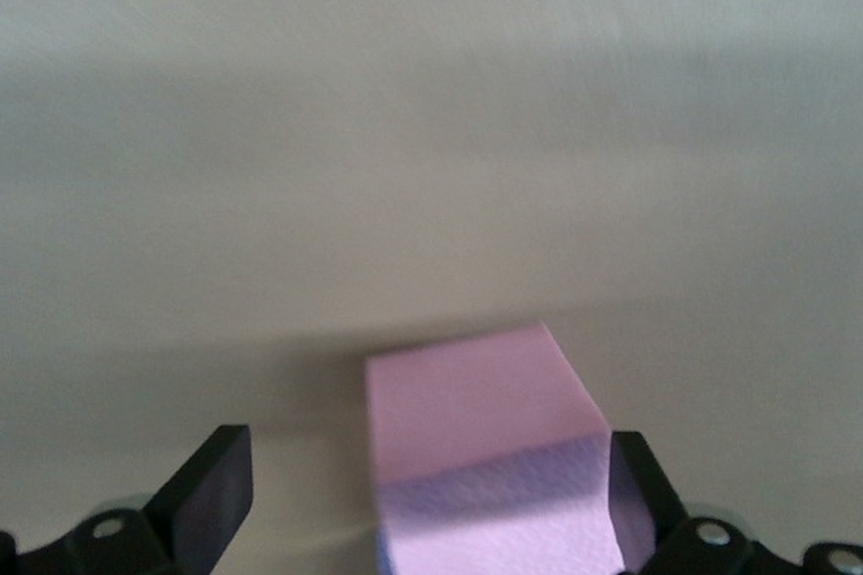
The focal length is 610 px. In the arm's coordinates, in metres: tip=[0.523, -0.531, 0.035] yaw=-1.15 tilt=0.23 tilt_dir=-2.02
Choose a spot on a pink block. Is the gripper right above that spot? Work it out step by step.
Pink block: pixel (491, 462)
Where the gripper would land: (432, 461)
Offset right in the image ≈ 0.012 m
Offset up in the image ≈ 0.013 m
Image right, in the arm's axes = (cos(yaw), sin(yaw)) = (cos(-1.15), sin(-1.15)) = (0.408, -0.913)
Image up, in the arm's axes = (-sin(yaw), cos(yaw)) = (0.913, 0.408)
Move = offset right × image right + offset up × image up = 0.012 × (0.408, -0.913) + 0.013 × (0.913, 0.408) = (0.017, -0.006) m
Goal = tip + move = (0.523, -0.531) + (0.017, -0.006) = (0.540, -0.537) m
Length of the move = √(0.017² + (-0.006)²) = 0.018 m
Lined up (within 0.02 m)? 0.018 < 0.02, so yes
